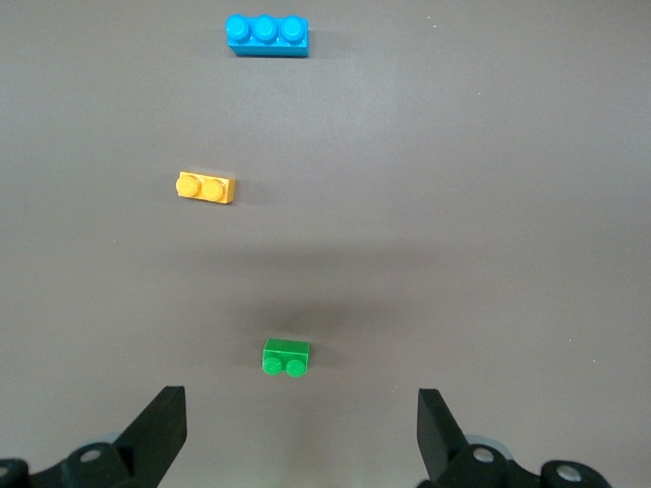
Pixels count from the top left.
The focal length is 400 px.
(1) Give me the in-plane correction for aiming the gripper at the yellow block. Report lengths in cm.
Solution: Left 15.0 cm, up 10.9 cm.
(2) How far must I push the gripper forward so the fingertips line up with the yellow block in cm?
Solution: Around 34.4 cm.
